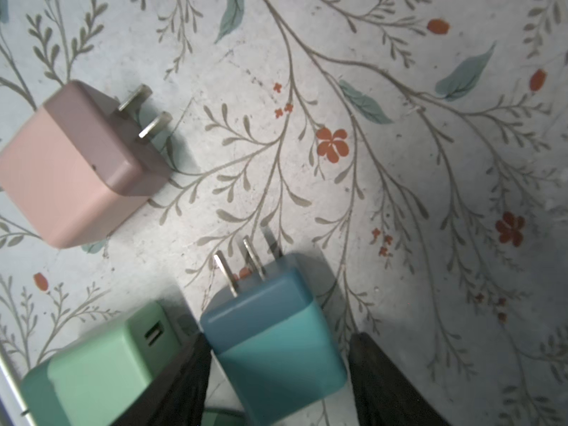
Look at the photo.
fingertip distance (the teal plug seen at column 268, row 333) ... 16 millimeters.
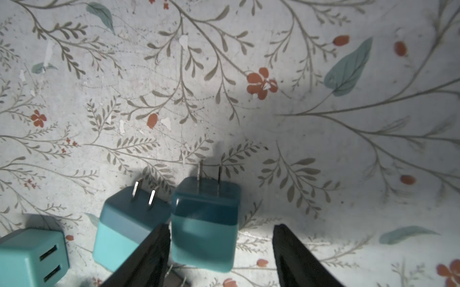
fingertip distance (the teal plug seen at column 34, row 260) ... 156 millimeters.
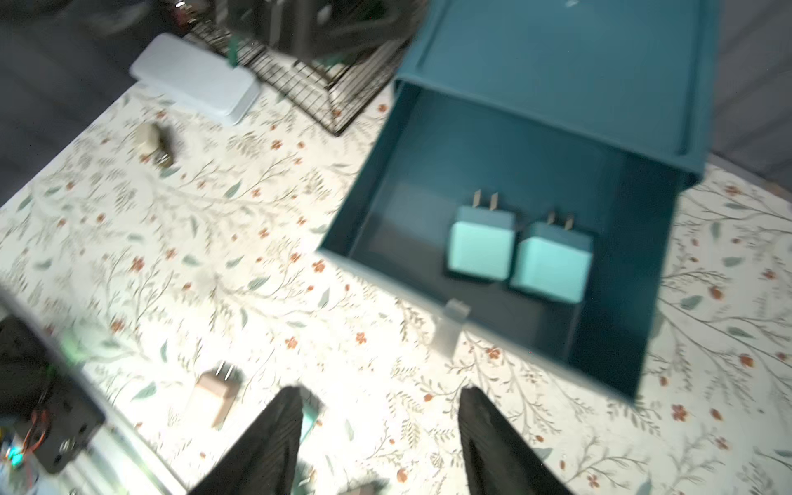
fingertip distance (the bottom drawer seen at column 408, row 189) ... 158 millimeters.
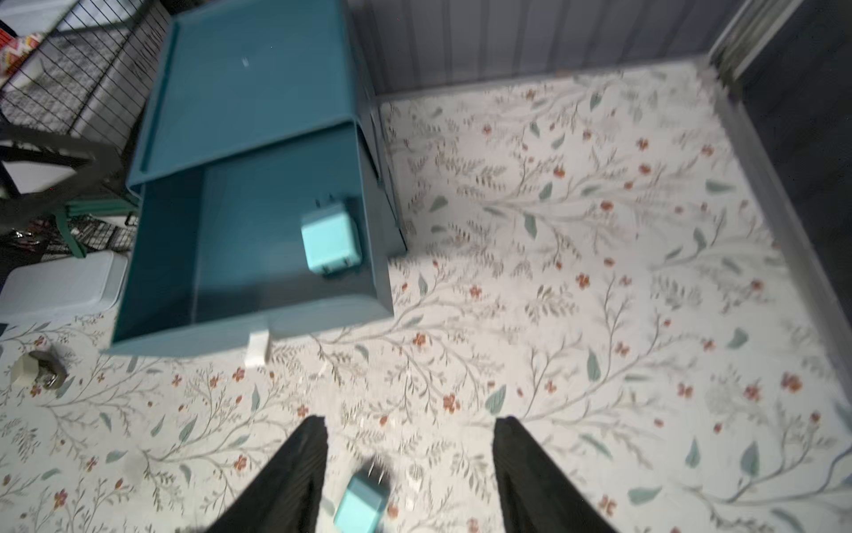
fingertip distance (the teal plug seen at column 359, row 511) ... 272 millimeters.
